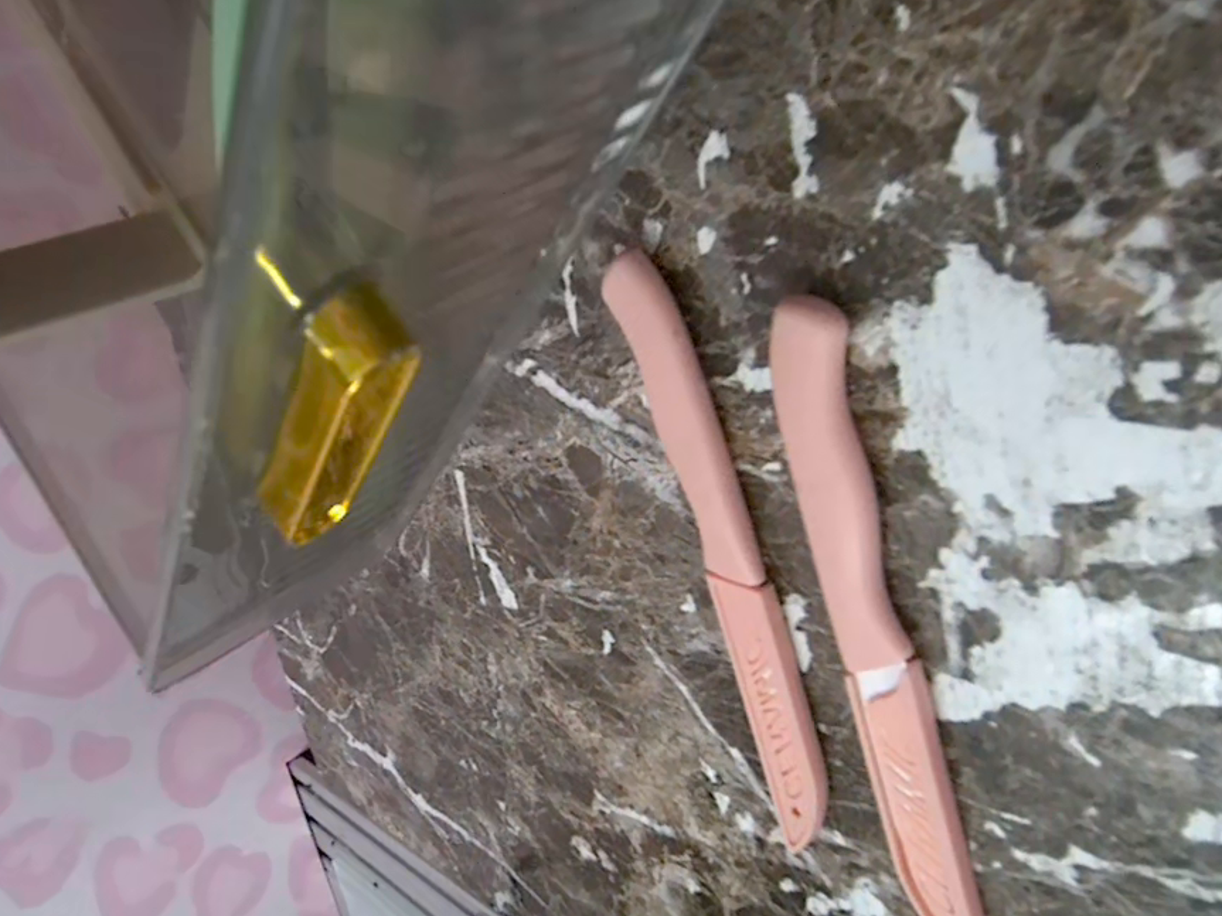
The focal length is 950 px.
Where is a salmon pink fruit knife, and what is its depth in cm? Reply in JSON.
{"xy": [647, 313], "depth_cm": 24.3}
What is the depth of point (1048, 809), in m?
0.218
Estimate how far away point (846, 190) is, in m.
0.201
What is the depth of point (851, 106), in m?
0.193
